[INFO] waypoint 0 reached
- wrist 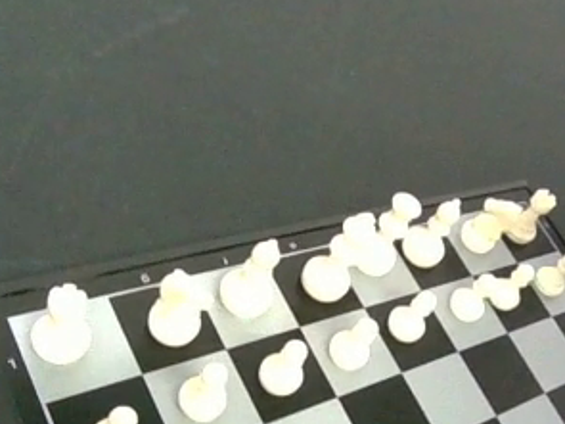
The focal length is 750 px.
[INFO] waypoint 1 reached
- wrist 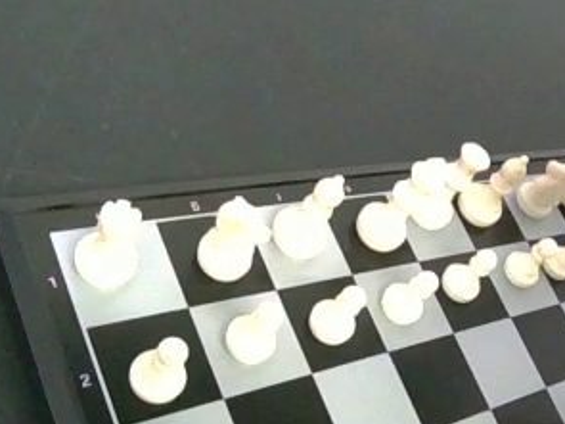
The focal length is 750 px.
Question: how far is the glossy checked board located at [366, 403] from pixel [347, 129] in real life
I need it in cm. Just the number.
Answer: 13.7

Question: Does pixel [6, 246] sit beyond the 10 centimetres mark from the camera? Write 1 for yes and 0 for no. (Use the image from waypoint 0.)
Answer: 1

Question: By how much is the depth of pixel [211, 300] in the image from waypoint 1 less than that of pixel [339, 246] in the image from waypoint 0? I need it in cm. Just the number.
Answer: 3.9

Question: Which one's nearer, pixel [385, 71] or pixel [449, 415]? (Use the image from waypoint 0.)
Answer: pixel [449, 415]

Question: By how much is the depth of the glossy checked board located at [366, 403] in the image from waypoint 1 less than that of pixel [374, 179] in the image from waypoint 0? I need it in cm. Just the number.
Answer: 13.7

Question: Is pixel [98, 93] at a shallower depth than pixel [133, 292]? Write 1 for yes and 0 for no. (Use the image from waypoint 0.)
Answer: 0

